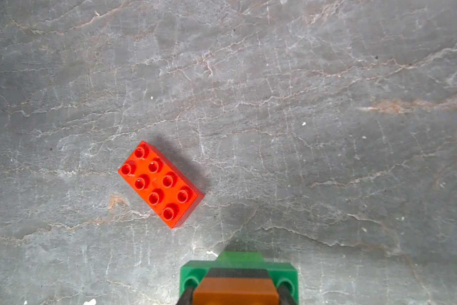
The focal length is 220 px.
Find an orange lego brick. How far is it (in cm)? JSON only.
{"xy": [236, 304], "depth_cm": 8.1}
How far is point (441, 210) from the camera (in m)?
0.160
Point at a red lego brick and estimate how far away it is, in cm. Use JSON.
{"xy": [160, 183], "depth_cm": 17.2}
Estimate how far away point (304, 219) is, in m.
0.172
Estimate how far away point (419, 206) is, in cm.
16.2
